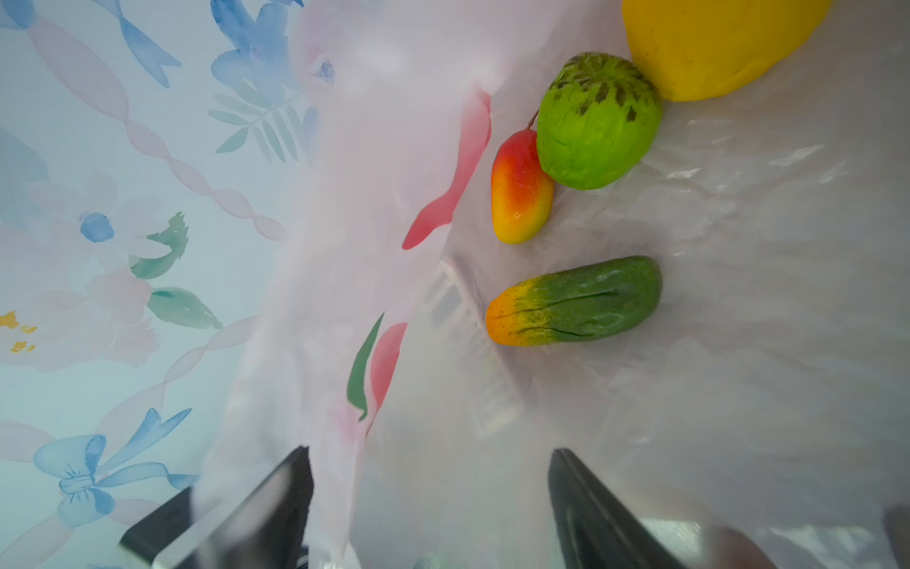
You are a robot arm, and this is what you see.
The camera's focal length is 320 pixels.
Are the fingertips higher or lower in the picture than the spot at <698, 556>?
The fingertips are higher in the picture.
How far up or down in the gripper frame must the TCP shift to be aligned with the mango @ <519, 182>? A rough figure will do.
Target offset 0.04m up.
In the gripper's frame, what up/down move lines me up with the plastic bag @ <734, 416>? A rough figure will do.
For the arm to point straight at the plastic bag @ <734, 416>, its up/down shift in the gripper's own frame is 0.05m down.
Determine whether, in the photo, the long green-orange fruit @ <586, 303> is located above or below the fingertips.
In the photo, the long green-orange fruit @ <586, 303> is above the fingertips.
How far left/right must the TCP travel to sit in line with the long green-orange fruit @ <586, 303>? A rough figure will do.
For the long green-orange fruit @ <586, 303>: 0.10m to the right.
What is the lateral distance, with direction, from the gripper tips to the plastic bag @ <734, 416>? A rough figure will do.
Looks like 0.17m to the right.
